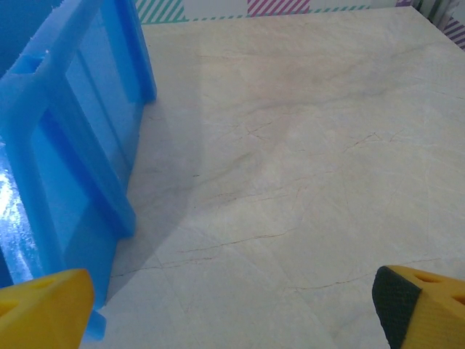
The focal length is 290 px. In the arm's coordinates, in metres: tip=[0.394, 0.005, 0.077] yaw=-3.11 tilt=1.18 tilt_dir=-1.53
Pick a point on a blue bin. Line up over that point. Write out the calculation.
Blue bin: pixel (78, 83)
Going straight down, the gripper lands at: (237, 331)
Offset right in the picture ≈ -0.068 m
Offset up in the picture ≈ 0.079 m
Picture right, in the arm's axes = (cos(yaw), sin(yaw)) = (cos(-3.11), sin(-3.11)) = (-1.000, -0.032)
Picture up, in the arm's axes = (-sin(yaw), cos(yaw)) = (0.032, -1.000)
Move = offset right × picture right + offset up × picture up = -0.068 × (-1.000, -0.032) + 0.079 × (0.032, -1.000) = (0.071, -0.077) m
Goal = tip + move = (0.394, 0.005) + (0.071, -0.077) = (0.465, -0.072) m
Length of the move = √(0.071² + (-0.077)²) = 0.105 m
Lined up before moving (within 0.02 m)? 0.105 ≥ 0.02, so no
